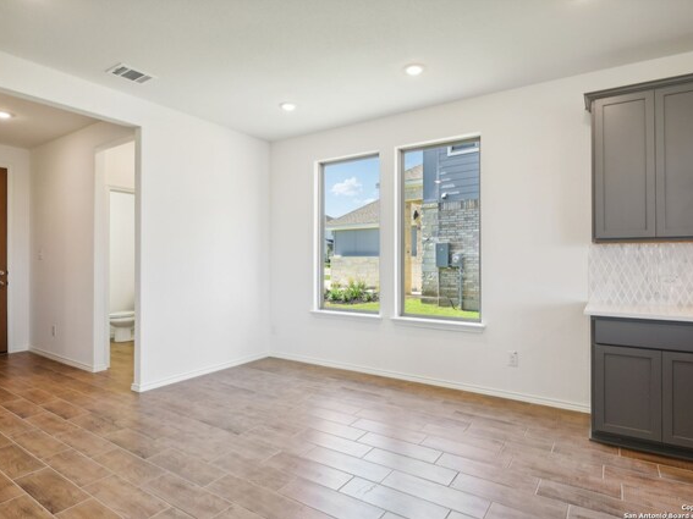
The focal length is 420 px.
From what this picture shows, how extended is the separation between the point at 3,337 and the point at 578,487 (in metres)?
6.51

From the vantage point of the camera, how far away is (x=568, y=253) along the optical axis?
134 inches

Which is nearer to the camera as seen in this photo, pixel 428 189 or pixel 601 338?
pixel 601 338

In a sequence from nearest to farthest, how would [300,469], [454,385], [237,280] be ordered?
[300,469] < [454,385] < [237,280]

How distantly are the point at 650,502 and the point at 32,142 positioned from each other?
6921 mm

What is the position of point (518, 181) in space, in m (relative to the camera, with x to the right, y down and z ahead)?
(1.49, -0.68, 3.63)

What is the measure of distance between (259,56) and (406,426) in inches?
114

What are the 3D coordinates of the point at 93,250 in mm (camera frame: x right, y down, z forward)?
(-2766, -94, 4590)

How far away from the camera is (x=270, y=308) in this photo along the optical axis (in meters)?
5.30

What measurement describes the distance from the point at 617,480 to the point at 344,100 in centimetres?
348

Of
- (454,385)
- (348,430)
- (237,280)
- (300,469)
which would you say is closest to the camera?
(300,469)

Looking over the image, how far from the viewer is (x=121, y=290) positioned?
6827 millimetres

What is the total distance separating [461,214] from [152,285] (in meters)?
3.04

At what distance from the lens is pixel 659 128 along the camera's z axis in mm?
2792

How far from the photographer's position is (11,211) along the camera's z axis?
17.9 ft

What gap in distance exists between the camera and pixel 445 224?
4177 mm

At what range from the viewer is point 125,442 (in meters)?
2.80

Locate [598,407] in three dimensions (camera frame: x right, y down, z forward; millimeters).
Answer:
(1656, 972, 2766)

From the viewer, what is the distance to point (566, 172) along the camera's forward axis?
342 centimetres

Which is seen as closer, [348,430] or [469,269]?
[348,430]

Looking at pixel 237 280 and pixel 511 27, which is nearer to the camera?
pixel 511 27

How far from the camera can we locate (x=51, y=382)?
164 inches

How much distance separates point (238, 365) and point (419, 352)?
209 cm
